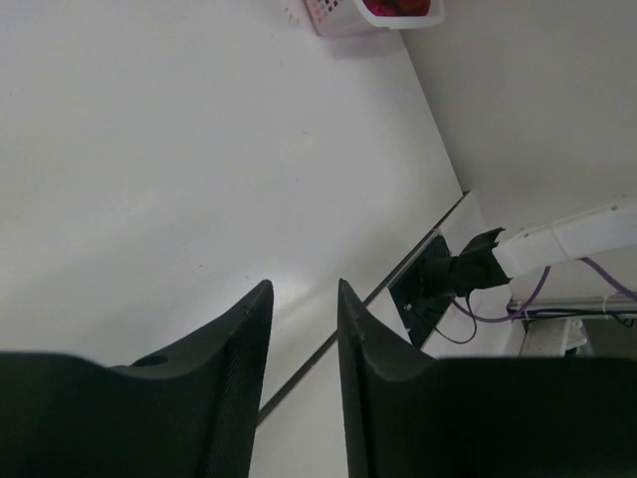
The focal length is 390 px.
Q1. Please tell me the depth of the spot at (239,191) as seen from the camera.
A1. Estimated at 44.1 cm.

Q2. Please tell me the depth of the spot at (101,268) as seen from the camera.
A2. Estimated at 33.2 cm.

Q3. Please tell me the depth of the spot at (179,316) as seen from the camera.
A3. Estimated at 37.3 cm.

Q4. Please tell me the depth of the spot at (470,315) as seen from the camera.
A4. Estimated at 74.3 cm.

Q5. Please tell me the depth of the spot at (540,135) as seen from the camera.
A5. Estimated at 71.9 cm.

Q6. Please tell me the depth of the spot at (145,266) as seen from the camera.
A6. Estimated at 35.9 cm.

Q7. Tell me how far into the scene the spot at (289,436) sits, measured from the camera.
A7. I'd say 42.9 cm.

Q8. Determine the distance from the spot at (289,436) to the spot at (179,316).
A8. Somewhere around 18.4 cm.

